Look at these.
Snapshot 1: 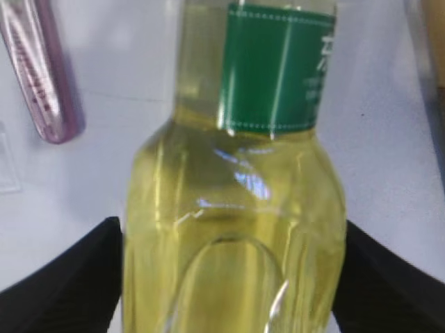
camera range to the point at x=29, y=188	0.138 m
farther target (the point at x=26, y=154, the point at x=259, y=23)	the point at x=26, y=154
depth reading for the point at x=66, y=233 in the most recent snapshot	0.145 m
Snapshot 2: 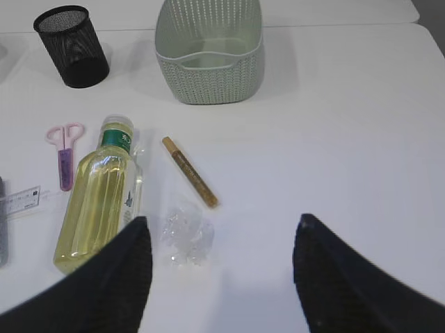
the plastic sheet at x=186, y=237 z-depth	0.380 m
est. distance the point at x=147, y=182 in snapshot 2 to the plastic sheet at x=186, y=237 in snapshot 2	0.097 m
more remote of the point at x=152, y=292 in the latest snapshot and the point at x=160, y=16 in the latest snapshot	the point at x=160, y=16 in the latest snapshot
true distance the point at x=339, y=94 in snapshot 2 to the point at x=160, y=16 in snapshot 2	0.298 m
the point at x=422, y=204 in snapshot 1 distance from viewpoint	0.142 m
